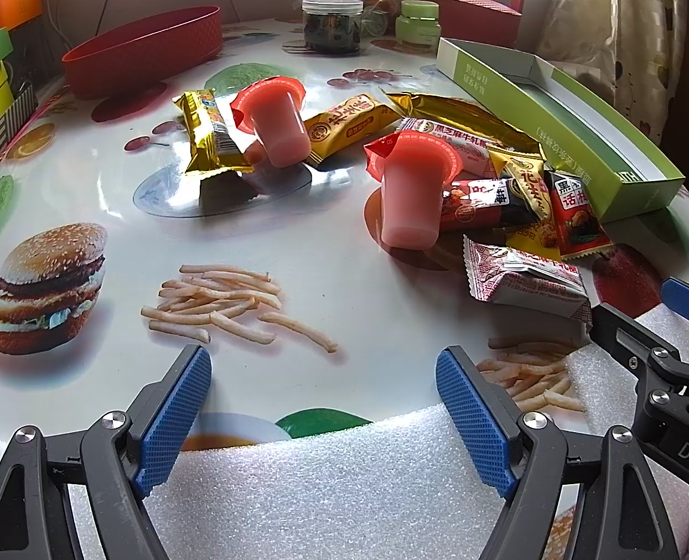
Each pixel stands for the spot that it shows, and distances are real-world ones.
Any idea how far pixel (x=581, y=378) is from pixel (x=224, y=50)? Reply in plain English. Between pixel (x=581, y=378) and pixel (x=224, y=50), the distance is 465 mm.
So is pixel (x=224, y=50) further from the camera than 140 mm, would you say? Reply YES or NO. YES
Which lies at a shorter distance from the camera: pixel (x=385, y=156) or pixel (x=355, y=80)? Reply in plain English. Of pixel (x=385, y=156) and pixel (x=355, y=80), the lower depth value goes to pixel (x=385, y=156).
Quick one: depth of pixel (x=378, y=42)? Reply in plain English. Along the camera's viewing axis, pixel (x=378, y=42) is 361 mm out.
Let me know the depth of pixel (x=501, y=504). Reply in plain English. The distance from the camera to pixel (x=501, y=504) is 91 mm.
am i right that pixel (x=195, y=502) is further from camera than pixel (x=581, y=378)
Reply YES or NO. NO
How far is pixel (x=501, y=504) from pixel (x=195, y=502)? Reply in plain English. From pixel (x=501, y=504) to pixel (x=195, y=502) it is 103 mm.
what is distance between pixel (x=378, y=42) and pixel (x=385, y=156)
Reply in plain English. From pixel (x=378, y=42) to pixel (x=385, y=156) it is 335 mm.
